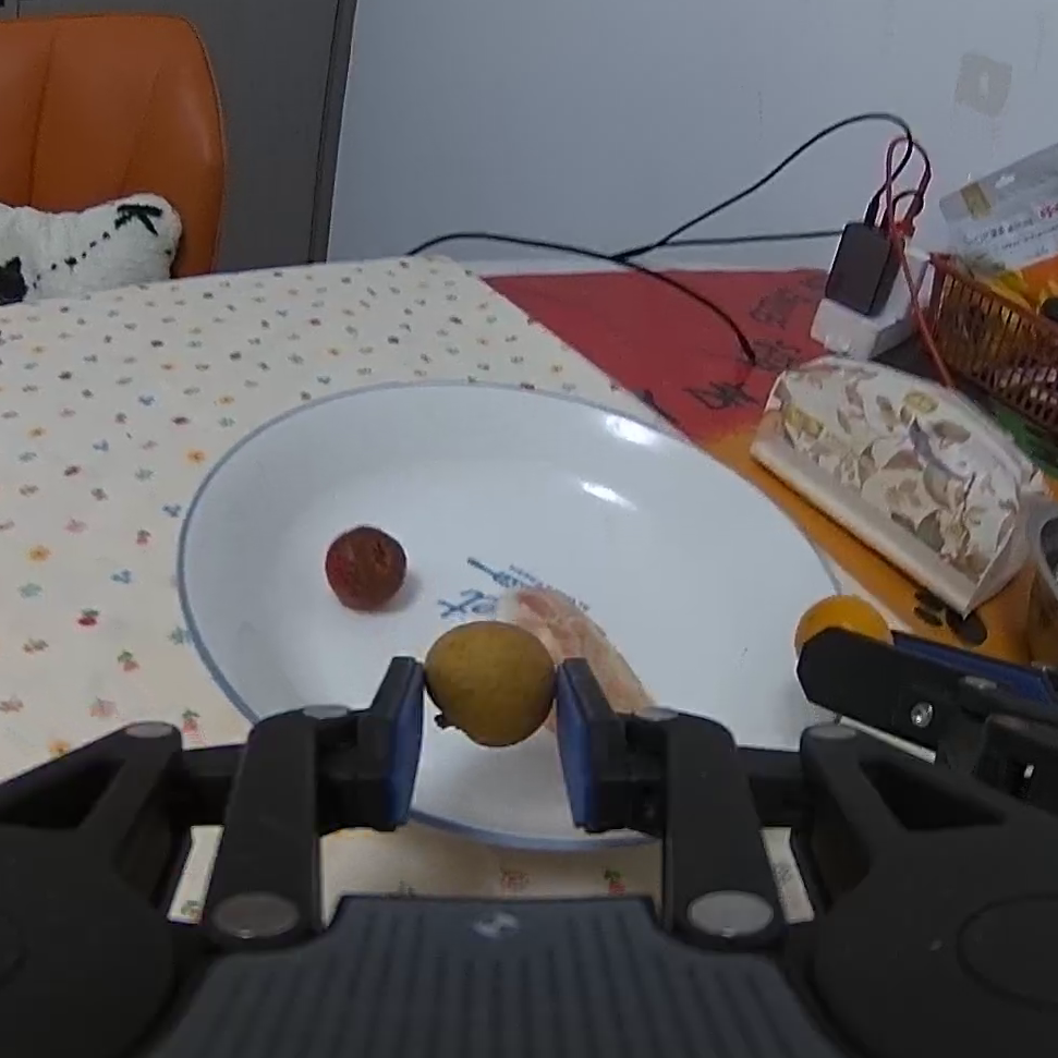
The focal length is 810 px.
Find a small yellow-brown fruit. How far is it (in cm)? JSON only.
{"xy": [488, 683], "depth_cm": 14.9}
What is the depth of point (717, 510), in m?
0.300
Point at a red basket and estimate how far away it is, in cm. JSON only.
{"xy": [1017, 347], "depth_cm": 56.2}
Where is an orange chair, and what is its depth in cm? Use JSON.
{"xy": [34, 140], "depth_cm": 74.1}
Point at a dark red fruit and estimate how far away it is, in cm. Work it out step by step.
Location: (364, 564)
Endpoints: (335, 538), (395, 598)
Size in pixels = √((395 - 335)² + (598 - 538)²) = 85 px
Actual size ≈ 2.7 cm
Distance from the camera = focal length × actual size / size in pixels = 810 × 2.7 / 85 = 25.7 cm
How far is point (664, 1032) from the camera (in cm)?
4.6
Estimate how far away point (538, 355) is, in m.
0.458
